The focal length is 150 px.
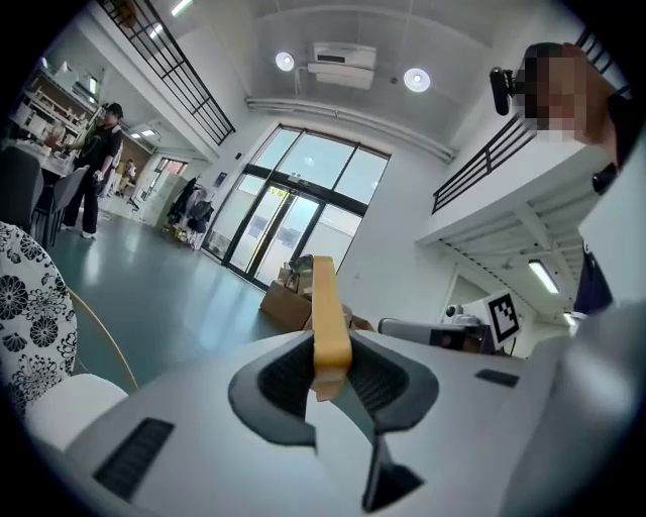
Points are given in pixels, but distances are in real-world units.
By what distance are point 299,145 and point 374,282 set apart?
13.337 feet

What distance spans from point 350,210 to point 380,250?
110.1 centimetres

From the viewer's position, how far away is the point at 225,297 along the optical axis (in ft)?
6.720

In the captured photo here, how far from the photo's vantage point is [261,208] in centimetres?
344.1

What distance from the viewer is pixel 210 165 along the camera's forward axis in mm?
3390

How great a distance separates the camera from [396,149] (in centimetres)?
313.2

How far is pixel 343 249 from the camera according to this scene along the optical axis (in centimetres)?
317.9

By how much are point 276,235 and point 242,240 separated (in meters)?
0.863

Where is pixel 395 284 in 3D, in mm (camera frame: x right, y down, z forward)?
(1351, 519, 2794)

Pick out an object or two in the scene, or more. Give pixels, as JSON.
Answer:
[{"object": "bread", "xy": [323, 303]}]

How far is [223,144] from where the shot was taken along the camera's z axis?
3.468 metres

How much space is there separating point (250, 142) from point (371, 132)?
10.826 feet

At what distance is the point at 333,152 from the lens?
353.0 cm

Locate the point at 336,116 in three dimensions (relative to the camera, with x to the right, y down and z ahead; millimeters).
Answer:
(287, -3718, 3160)

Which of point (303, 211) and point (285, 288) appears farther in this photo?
point (303, 211)

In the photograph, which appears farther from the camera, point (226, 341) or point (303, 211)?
point (303, 211)

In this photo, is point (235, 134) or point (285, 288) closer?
point (285, 288)

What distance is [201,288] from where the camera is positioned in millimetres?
1858
